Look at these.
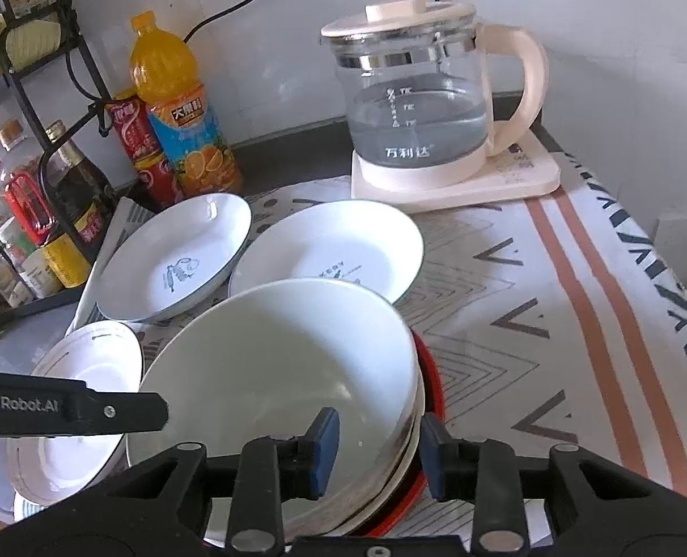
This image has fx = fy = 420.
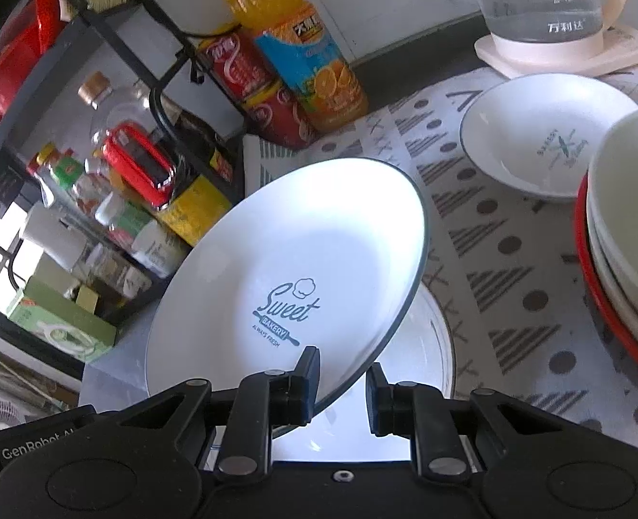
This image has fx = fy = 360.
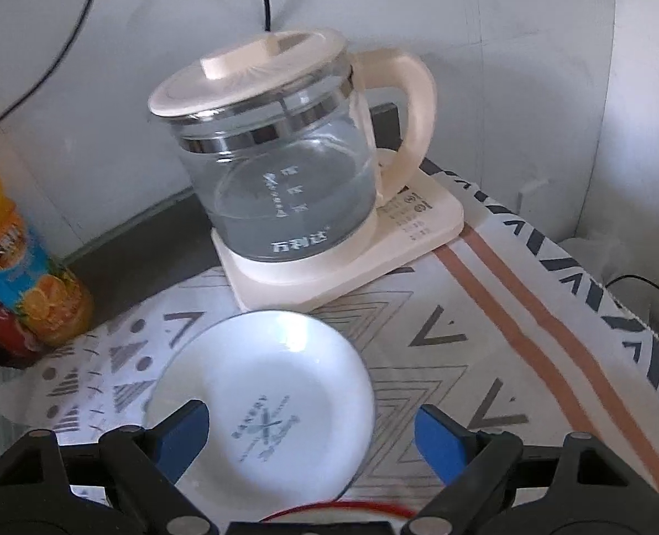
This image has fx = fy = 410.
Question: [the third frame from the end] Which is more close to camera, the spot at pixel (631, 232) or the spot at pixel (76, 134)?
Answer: spot at pixel (631, 232)

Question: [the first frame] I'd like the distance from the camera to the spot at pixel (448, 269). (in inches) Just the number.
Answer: 14.5

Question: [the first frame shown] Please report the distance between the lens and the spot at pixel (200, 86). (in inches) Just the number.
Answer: 19.0

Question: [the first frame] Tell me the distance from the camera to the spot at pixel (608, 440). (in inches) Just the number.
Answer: 8.8

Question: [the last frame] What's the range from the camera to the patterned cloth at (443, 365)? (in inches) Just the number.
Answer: 12.0

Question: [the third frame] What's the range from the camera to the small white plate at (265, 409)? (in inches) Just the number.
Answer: 12.0

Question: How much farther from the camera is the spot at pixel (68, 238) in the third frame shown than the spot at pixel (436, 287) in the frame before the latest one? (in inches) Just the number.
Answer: 6.7

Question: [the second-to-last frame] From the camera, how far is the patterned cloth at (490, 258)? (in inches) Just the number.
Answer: 9.5

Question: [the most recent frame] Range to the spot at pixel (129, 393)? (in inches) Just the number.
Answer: 13.4

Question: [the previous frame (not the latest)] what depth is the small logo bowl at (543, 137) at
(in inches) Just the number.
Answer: 10.7

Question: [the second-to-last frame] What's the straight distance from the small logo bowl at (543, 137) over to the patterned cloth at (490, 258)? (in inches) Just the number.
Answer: 5.7

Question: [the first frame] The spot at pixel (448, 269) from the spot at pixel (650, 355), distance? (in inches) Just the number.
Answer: 7.5

